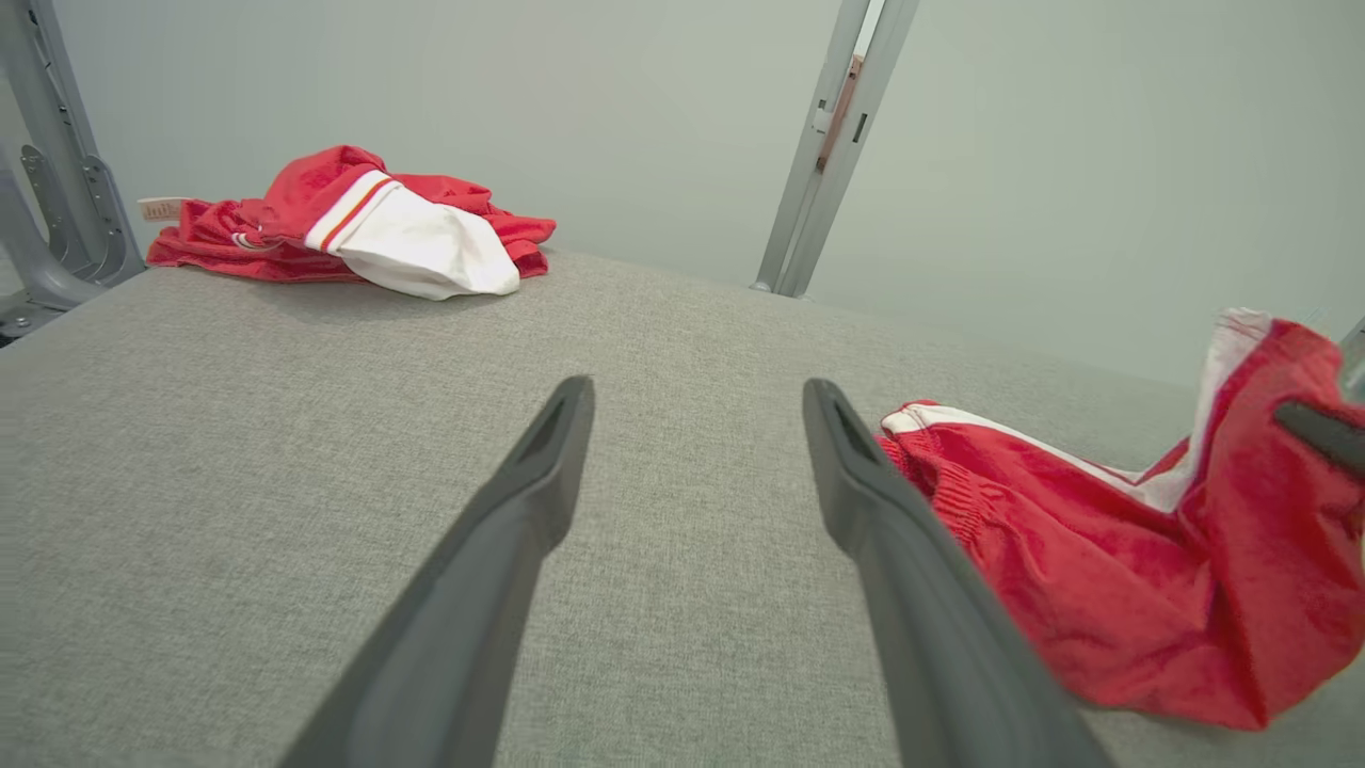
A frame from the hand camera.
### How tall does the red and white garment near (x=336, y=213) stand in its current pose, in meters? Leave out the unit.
0.063

